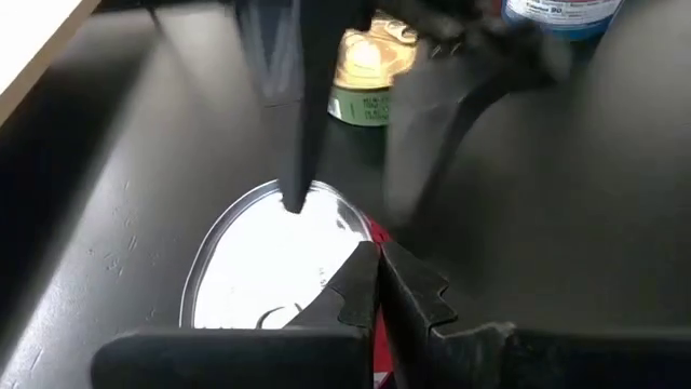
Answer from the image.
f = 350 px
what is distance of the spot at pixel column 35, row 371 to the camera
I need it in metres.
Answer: About 0.17 m.
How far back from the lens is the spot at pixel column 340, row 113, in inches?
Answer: About 9 in.
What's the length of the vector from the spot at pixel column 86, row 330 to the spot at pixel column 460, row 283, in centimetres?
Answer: About 19 cm.
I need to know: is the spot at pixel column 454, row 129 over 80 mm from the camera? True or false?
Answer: True.
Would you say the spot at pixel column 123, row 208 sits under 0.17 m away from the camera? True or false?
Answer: False.
